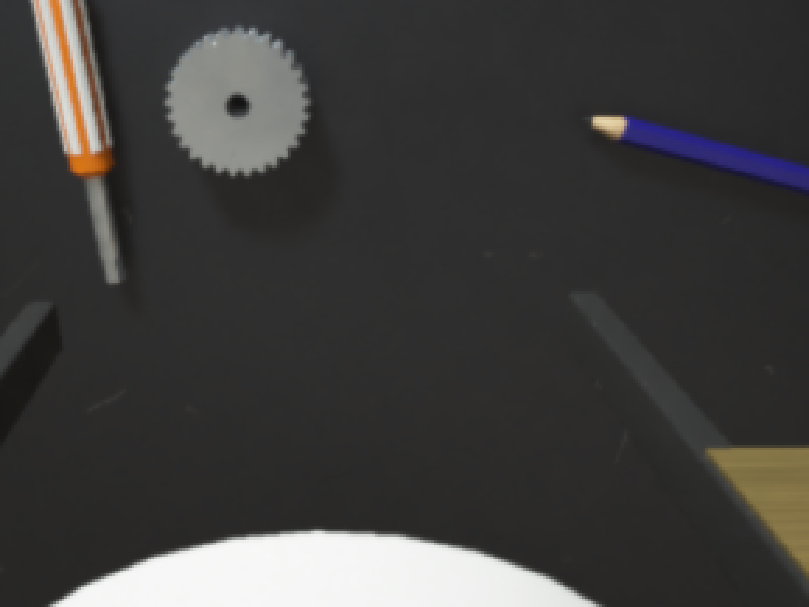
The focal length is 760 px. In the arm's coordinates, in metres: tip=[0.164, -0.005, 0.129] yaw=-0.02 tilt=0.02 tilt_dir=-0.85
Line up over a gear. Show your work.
Gear: at (247, 76)
Where the gripper would land: (305, 163)
Gap right in the picture ≈ -0.019 m
Gap up in the picture ≈ 0.035 m
Picture right, in the arm's axes = (cos(yaw), sin(yaw)) = (cos(-0.02), sin(-0.02)) = (1.000, -0.020)
Picture up, in the arm's axes = (-sin(yaw), cos(yaw)) = (0.020, 1.000)
Move = gap right × picture right + gap up × picture up = -0.019 × (1.000, -0.020) + 0.035 × (0.020, 1.000) = (-0.018, 0.035) m
Target = tip + move = (0.164, -0.005) + (-0.018, 0.035) = (0.146, 0.030) m
Length of the move = √((-0.018)² + 0.035²) = 0.039 m
Lined up to begin with (within 0.02 m)? 0.039 ≥ 0.02, so no
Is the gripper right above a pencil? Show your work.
Pencil: at (746, 163)
Where the gripper would land: (305, 163)
Gap right in the picture ≈ 0.161 m
Gap up in the picture ≈ -0.002 m
Picture right, in the arm's axes = (cos(yaw), sin(yaw)) = (cos(-0.02), sin(-0.02)) = (1.000, -0.020)
Picture up, in the arm's axes = (-sin(yaw), cos(yaw)) = (0.020, 1.000)
Move = gap right × picture right + gap up × picture up = 0.161 × (1.000, -0.020) + (-0.002) × (0.020, 1.000) = (0.161, -0.005) m
Target = tip + move = (0.164, -0.005) + (0.161, -0.005) = (0.325, -0.010) m
Length of the move = √(0.161² + (-0.005)²) = 0.161 m
Lined up (within 0.02 m)? 0.161 ≥ 0.02, so no
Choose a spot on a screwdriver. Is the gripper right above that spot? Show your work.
Screwdriver: at (76, 96)
Where the gripper would land: (305, 163)
Gap right in the picture ≈ -0.077 m
Gap up in the picture ≈ 0.029 m
Picture right, in the arm's axes = (cos(yaw), sin(yaw)) = (cos(-0.02), sin(-0.02)) = (1.000, -0.020)
Picture up, in the arm's axes = (-sin(yaw), cos(yaw)) = (0.020, 1.000)
Move = gap right × picture right + gap up × picture up = -0.077 × (1.000, -0.020) + 0.029 × (0.020, 1.000) = (-0.076, 0.031) m
Target = tip + move = (0.164, -0.005) + (-0.076, 0.031) = (0.088, 0.026) m
Length of the move = √((-0.076)² + 0.031²) = 0.082 m
Lined up (within 0.02 m)? 0.082 ≥ 0.02, so no
